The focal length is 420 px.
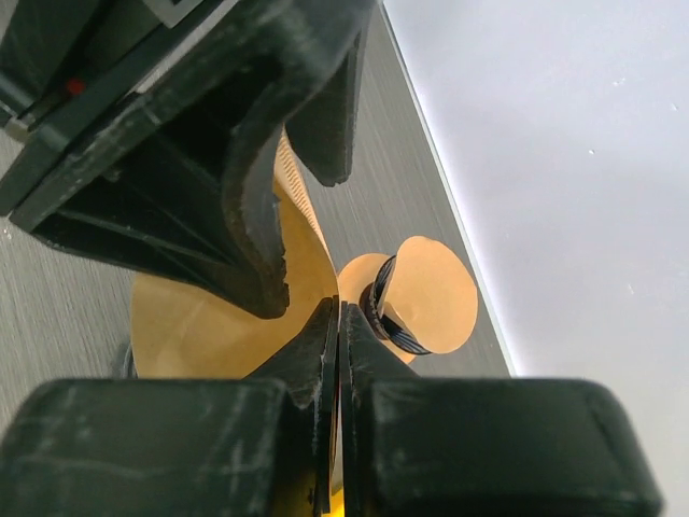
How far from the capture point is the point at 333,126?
0.158 metres

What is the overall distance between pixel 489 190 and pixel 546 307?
0.215m

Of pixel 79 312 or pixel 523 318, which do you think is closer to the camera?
pixel 79 312

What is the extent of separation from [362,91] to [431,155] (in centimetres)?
16.6

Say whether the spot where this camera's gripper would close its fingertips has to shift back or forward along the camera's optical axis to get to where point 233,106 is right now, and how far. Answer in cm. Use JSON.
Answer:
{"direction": "back", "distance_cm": 7.4}

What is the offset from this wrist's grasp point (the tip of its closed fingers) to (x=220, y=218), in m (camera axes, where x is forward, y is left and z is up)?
(-0.050, 0.027, 0.027)

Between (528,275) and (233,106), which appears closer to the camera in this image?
(233,106)

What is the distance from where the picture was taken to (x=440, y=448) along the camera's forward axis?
31mm

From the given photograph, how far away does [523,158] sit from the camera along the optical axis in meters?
0.658

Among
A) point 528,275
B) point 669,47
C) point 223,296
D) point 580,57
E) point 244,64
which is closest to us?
point 244,64

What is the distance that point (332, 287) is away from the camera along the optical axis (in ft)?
0.503

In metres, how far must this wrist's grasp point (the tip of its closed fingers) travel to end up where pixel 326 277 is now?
0.012

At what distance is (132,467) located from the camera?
0.030 m

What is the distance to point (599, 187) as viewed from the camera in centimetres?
58.2

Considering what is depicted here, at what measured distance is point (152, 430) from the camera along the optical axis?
32 millimetres

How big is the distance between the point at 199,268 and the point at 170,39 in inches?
2.52

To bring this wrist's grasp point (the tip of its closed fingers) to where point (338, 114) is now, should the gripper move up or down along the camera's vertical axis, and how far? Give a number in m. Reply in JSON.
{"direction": "up", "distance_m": 0.070}

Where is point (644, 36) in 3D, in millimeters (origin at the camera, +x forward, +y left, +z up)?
(508, -363, 270)

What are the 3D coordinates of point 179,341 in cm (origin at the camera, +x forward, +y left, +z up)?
(16.2, 6.4, -3.2)

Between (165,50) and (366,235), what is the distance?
0.545 metres

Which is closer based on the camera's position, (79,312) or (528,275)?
(79,312)

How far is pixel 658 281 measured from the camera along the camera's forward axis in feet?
1.803

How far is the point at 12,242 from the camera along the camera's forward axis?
0.397 m

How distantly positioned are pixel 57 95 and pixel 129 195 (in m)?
0.027

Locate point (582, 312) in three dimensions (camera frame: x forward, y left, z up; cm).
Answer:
(63.5, -35.9, -8.3)

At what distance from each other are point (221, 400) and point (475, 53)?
2.530ft

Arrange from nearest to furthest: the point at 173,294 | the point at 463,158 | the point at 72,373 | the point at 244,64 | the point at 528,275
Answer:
the point at 244,64 → the point at 173,294 → the point at 72,373 → the point at 528,275 → the point at 463,158
